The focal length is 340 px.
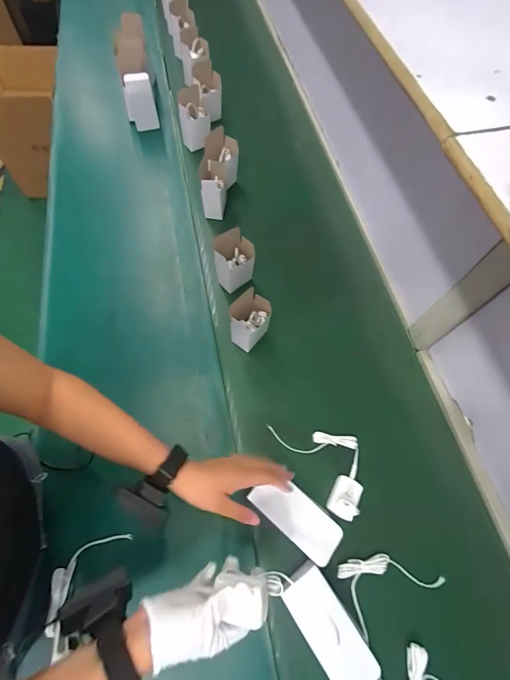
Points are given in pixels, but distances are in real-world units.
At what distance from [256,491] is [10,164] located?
2068mm

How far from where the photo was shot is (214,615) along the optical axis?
0.36m

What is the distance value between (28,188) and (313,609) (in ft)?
7.42

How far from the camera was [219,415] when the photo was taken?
2.090 ft

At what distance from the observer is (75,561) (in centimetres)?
52.0

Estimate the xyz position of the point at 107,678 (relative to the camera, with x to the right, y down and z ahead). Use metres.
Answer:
(-0.135, 0.308, 0.313)

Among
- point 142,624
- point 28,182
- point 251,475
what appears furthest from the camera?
point 28,182

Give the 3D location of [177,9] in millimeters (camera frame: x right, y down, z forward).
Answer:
(-257, -1095, 1077)

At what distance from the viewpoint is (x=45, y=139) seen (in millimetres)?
1563

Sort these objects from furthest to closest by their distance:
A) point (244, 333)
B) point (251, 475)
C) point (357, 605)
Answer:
point (244, 333) → point (357, 605) → point (251, 475)

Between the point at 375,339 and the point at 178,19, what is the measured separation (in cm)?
123.0

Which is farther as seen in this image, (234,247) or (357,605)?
(234,247)

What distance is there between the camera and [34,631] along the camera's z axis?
0.47 metres

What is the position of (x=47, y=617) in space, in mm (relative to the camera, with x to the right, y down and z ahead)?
(-289, 385, 472)

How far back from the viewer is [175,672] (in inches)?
18.96

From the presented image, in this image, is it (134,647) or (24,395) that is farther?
(24,395)

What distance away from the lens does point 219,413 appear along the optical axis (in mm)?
639

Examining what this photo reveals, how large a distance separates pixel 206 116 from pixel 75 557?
3.301 ft

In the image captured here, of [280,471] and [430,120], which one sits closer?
[430,120]

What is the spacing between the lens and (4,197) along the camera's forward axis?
171.9cm

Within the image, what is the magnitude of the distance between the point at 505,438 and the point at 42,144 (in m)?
2.12

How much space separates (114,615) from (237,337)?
44.9cm

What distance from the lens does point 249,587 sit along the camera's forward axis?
367 mm
